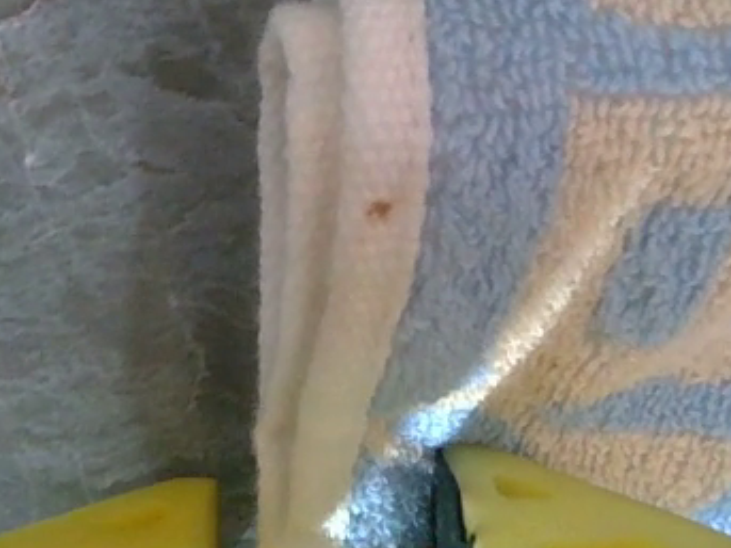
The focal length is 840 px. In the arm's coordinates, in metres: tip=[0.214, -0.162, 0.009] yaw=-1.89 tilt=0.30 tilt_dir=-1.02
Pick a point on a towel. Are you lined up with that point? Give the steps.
Towel: at (665, 201)
Spot straight below the gripper: (324, 491)
Offset right in the picture ~ 0.032 m
Offset up in the picture ~ 0.035 m
Picture right, in the arm's axes = (cos(yaw), sin(yaw)) = (cos(-1.89), sin(-1.89)) = (-0.314, -0.949)
Picture up, in the arm's axes = (-sin(yaw), cos(yaw)) = (0.949, -0.314)
Move = offset right * picture right + offset up * picture up = 0.032 * (-0.314, -0.949) + 0.035 * (0.949, -0.314) = (0.023, -0.041) m
Target = tip + move = (0.214, -0.162) + (0.023, -0.041) = (0.237, -0.203) m
Length of the move = sqrt(0.023**2 + (-0.041)**2) = 0.047 m
Lined up (within 0.02 m)? 0.047 >= 0.02, so no
